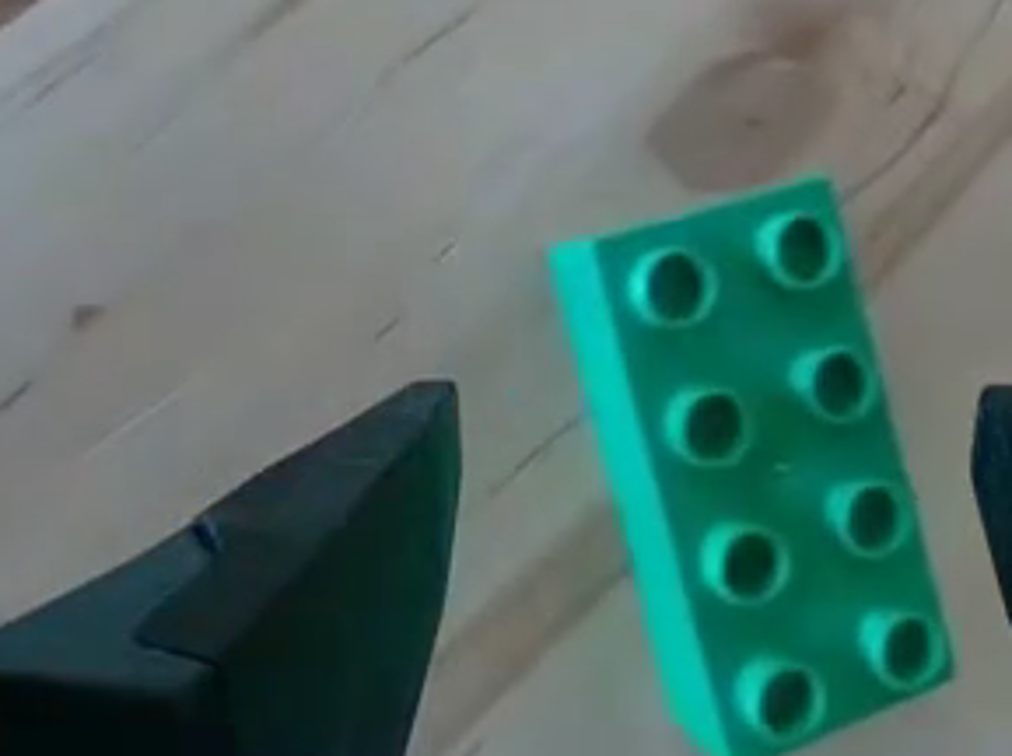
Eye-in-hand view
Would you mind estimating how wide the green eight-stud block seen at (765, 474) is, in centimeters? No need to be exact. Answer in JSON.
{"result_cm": 3}
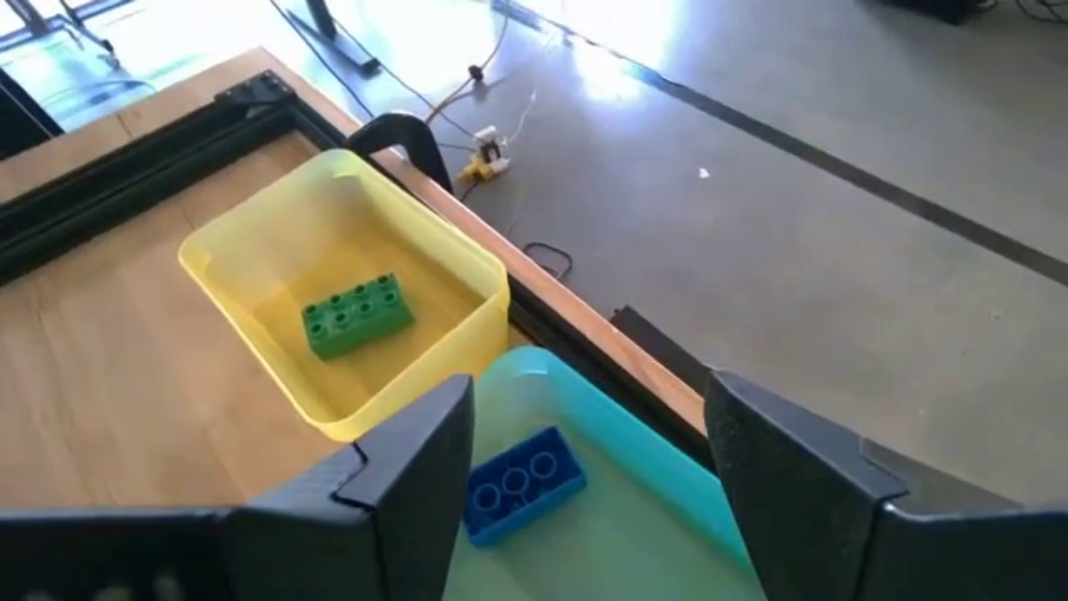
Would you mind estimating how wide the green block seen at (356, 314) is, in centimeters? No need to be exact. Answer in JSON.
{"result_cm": 4}
